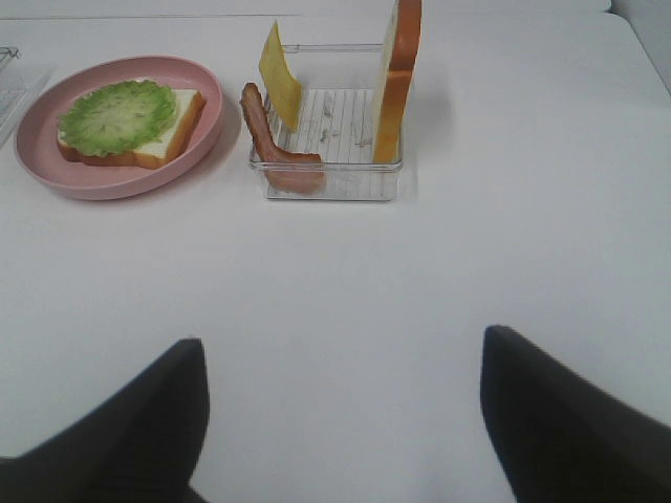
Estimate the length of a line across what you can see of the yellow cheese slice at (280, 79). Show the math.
Actual size ≈ 8.7 cm
Opposite edges: (266, 42), (297, 123)
Size in the image = √((297 - 266)² + (123 - 42)²) = 87 px
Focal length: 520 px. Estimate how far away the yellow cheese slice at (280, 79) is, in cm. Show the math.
Distance = focal length × actual size / size in the image = 520 × 8.7 / 87 = 52.0 cm
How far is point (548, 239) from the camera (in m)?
0.43
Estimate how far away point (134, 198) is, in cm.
49.3
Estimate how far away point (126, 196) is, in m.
0.48
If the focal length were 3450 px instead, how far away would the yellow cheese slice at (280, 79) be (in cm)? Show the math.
Distance = focal length × actual size / size in the image = 3450 × 8.7 / 87 = 345.0 cm
